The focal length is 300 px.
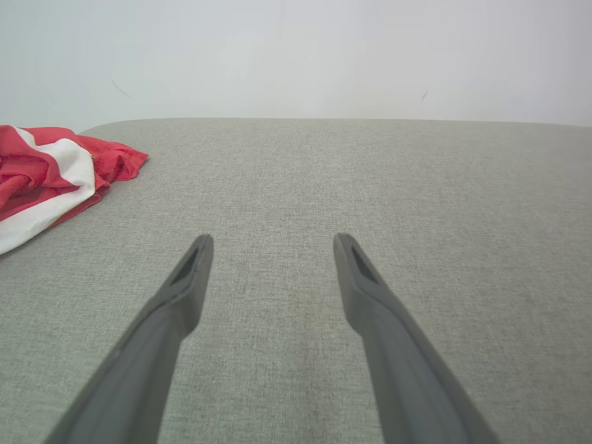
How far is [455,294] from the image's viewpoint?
0.192 metres

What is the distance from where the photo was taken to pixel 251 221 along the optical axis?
234 millimetres

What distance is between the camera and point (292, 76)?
55.1 centimetres

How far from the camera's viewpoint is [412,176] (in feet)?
0.946

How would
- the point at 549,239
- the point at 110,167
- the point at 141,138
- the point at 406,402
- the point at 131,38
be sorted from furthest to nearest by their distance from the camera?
the point at 131,38 → the point at 141,138 → the point at 110,167 → the point at 549,239 → the point at 406,402

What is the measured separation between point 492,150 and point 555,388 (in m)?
0.264

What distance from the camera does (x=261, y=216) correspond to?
0.238m

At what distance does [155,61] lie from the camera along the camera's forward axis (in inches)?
20.59

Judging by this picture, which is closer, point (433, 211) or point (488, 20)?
point (433, 211)

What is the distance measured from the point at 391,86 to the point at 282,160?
370mm

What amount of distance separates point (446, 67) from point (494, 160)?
32.0 cm

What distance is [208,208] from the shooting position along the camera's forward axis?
0.245 m

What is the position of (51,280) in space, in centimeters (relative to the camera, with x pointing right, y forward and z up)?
(-17.0, 18.9, -4.1)

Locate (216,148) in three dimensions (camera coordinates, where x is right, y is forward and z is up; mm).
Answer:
(-90, 333, 83)

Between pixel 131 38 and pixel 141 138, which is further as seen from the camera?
pixel 131 38

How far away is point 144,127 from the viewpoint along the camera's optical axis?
0.407 metres

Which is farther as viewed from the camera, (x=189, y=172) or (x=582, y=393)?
(x=189, y=172)

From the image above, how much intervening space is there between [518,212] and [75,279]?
339 millimetres

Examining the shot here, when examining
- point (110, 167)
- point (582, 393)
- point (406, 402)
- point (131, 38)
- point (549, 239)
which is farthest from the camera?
point (131, 38)

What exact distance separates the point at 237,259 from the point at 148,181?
139 millimetres

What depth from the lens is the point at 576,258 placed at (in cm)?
21.6

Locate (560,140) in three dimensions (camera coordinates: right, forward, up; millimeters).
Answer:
(315, 376, 97)

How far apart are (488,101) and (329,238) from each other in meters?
0.552
